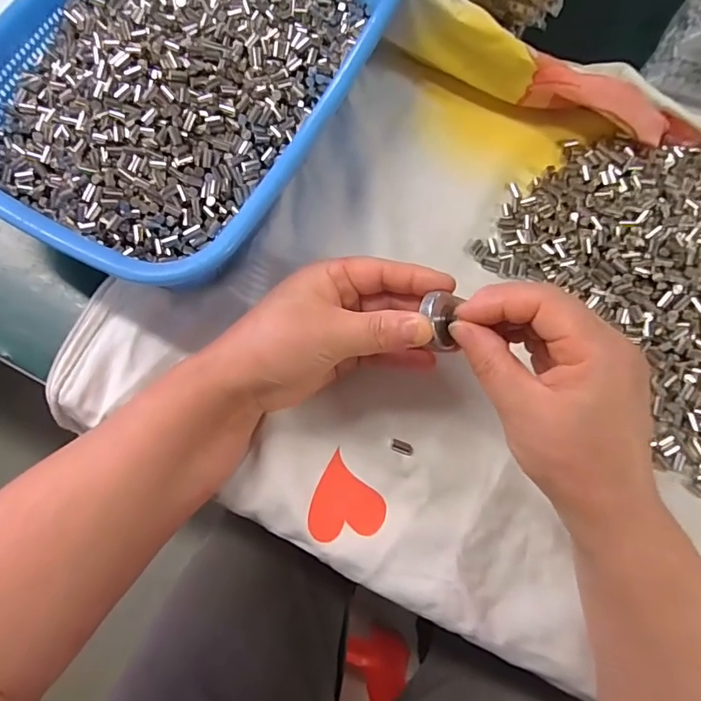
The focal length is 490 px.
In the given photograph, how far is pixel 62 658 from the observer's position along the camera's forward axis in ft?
0.834

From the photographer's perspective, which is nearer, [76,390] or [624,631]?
[624,631]

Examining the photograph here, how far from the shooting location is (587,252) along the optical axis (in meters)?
0.335

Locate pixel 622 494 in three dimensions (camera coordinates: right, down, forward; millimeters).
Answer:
(110, 58, 221)

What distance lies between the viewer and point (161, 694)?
38.2 cm

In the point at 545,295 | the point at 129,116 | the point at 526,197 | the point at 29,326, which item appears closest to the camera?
the point at 545,295

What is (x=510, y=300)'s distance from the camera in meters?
0.228

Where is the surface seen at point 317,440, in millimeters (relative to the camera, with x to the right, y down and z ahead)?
(-21, 52, 299)

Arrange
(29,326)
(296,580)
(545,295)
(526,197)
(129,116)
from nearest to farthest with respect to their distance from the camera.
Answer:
(545,295), (129,116), (29,326), (526,197), (296,580)

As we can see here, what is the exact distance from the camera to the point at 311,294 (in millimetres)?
255

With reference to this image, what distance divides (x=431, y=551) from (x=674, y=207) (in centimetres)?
26.8

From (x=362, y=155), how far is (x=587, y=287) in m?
0.174

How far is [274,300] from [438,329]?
85mm

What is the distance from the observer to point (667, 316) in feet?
1.070

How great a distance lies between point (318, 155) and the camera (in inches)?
13.47

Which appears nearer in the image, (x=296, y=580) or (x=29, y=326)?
(x=29, y=326)

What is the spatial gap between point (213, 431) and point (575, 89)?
1.004 feet

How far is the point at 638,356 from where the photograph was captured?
22.4 cm

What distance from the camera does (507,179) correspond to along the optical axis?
0.355 m

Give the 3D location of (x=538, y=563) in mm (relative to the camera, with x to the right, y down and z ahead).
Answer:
(102, 116, 298)

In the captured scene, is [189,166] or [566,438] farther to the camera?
[189,166]

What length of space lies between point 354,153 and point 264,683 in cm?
40.2

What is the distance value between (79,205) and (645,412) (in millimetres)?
306
